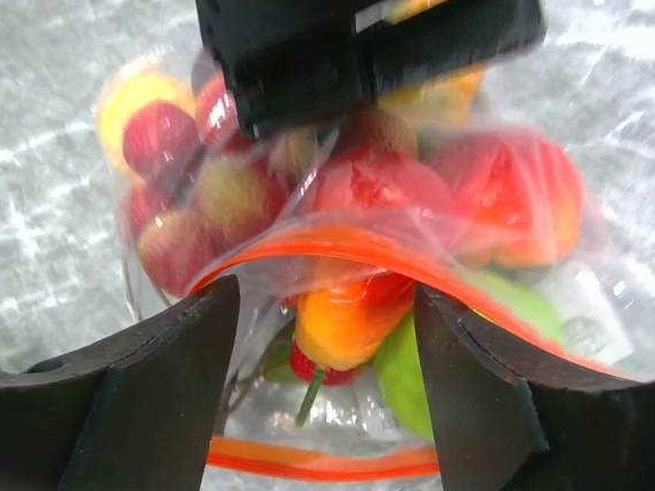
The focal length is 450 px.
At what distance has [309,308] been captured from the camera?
162mm

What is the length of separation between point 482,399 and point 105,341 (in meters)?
0.073

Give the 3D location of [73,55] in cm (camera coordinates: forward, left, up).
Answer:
(32.4, 18.4, 13.8)

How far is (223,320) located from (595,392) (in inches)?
4.12

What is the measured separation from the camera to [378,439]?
0.225m

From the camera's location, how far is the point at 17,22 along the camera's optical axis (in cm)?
34.0

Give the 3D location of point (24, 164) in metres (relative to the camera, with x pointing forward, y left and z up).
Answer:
(0.304, 0.205, 0.054)

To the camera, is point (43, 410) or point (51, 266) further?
point (51, 266)

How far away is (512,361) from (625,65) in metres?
0.267

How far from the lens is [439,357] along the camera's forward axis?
0.108 metres

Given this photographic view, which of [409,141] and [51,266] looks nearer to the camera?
[409,141]

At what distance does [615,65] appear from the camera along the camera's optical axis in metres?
0.262

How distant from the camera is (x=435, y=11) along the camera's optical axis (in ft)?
0.392

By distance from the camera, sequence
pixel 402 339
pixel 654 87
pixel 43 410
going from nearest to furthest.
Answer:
pixel 43 410, pixel 402 339, pixel 654 87

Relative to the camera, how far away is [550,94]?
0.263 meters

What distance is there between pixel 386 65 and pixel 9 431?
120 mm

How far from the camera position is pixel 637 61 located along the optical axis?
261mm

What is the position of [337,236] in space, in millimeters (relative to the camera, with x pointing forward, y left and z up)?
(143, -3, 3)

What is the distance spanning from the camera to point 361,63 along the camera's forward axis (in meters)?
0.130

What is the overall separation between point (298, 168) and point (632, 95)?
0.218 meters

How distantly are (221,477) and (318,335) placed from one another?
0.405 feet

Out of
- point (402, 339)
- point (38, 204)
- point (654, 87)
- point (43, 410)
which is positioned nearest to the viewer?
point (43, 410)

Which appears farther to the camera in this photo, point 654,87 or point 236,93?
point 654,87
